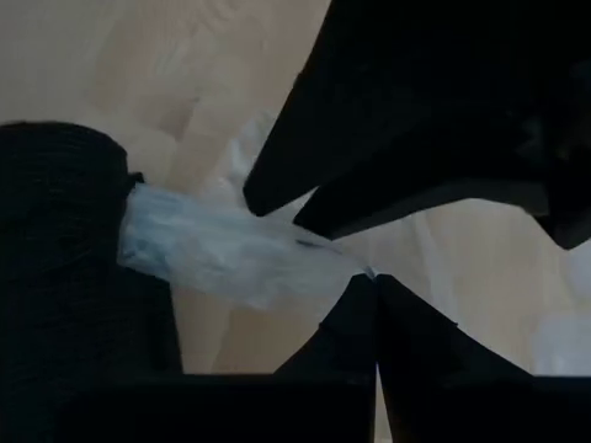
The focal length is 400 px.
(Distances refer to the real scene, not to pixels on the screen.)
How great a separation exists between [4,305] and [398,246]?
17.6 centimetres

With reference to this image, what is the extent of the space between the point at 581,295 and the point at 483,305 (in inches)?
4.67

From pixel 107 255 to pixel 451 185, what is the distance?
109 millimetres

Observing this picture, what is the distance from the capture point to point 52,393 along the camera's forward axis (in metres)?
0.116

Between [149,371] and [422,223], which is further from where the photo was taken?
[422,223]

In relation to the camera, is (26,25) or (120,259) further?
(26,25)

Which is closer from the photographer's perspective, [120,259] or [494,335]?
[120,259]

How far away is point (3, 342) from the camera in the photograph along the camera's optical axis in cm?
11.8

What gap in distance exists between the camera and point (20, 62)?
165 mm

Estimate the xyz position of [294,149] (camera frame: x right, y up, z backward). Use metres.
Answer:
(0.000, 0.019, -0.105)

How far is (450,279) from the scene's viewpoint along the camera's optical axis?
23.8cm

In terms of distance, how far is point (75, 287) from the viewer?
12.3cm

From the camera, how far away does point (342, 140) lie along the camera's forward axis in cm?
9.8

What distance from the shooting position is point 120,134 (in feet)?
0.573

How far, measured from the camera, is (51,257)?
0.398 ft

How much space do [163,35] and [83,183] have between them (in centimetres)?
9.7

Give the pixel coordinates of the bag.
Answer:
[335, 261]

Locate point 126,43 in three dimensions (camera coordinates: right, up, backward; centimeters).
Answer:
(-7.4, 7.8, -18.4)
